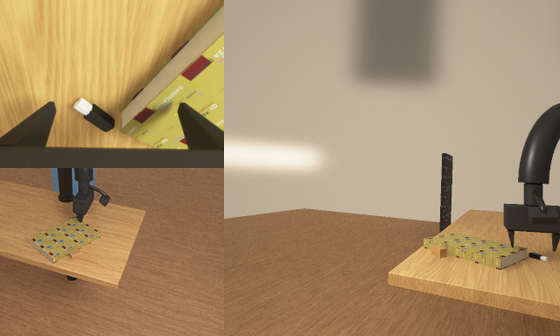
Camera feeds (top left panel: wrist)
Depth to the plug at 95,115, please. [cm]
16.0 cm.
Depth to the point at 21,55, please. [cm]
13.8 cm.
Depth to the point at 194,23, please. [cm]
11.6 cm.
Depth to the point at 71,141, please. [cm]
21.0 cm.
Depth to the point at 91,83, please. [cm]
15.2 cm.
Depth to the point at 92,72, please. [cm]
14.5 cm.
